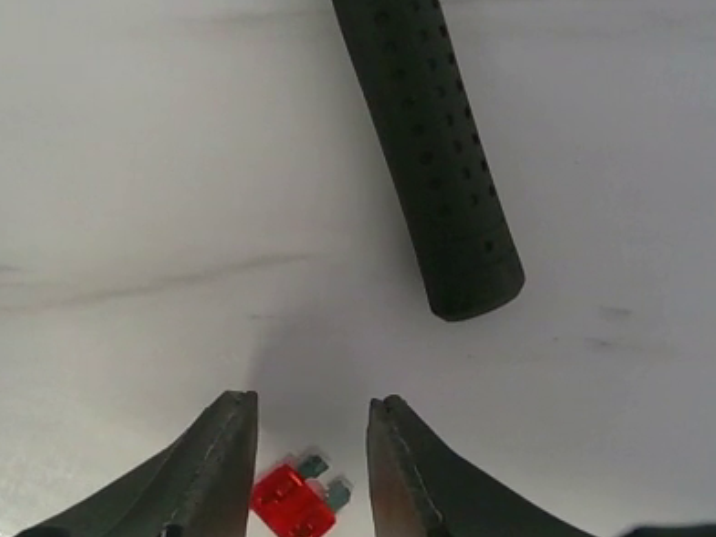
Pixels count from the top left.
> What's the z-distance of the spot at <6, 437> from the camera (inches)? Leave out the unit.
5.8
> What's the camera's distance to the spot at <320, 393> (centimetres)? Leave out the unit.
15.3
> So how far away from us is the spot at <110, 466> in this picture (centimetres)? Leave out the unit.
15.0
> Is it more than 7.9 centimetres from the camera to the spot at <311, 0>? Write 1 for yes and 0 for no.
1
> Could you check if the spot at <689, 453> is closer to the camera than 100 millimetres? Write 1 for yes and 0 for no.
0
